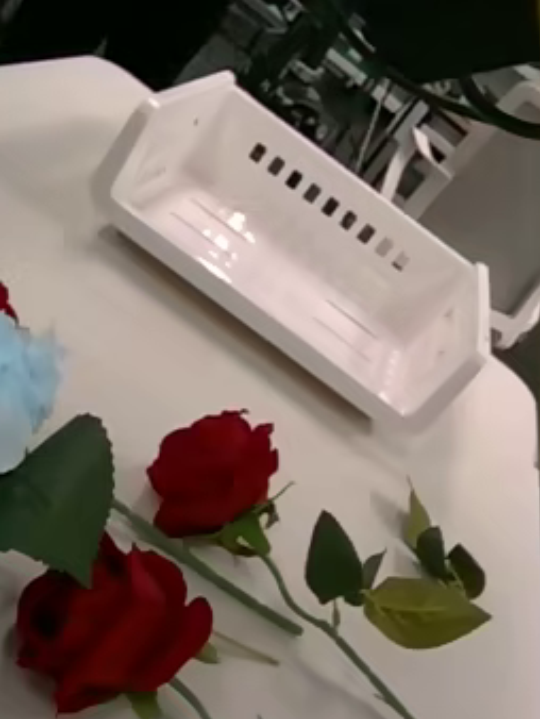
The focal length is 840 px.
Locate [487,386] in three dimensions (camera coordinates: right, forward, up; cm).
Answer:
(26.2, 102.1, -3.2)

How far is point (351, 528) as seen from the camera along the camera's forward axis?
63.1 centimetres

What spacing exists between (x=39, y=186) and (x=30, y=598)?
0.45 metres

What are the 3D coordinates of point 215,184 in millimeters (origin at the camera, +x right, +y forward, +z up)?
(-62, 945, 200)

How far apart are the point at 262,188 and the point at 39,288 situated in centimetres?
38.9

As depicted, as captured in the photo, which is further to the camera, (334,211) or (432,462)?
(334,211)

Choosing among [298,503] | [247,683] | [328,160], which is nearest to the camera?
[247,683]

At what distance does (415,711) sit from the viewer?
525mm

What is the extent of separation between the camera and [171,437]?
1.666 ft

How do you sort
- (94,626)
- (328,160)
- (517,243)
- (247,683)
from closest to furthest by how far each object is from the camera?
(94,626) < (247,683) < (328,160) < (517,243)

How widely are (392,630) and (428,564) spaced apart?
5.52 inches

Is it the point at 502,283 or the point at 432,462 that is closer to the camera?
the point at 432,462

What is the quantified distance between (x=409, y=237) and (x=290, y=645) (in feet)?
1.79

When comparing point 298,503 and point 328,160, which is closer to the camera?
point 298,503

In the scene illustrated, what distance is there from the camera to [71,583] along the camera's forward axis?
0.38 meters

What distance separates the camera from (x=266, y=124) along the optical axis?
92.4 centimetres

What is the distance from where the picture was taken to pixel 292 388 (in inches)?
28.99

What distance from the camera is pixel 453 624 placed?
509 millimetres

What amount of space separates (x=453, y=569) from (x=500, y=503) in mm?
182

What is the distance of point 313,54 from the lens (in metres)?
1.25

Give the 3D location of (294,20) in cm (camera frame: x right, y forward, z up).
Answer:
(3.5, 120.0, 49.1)

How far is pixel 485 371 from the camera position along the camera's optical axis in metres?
1.05

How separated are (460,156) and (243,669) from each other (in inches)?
75.71
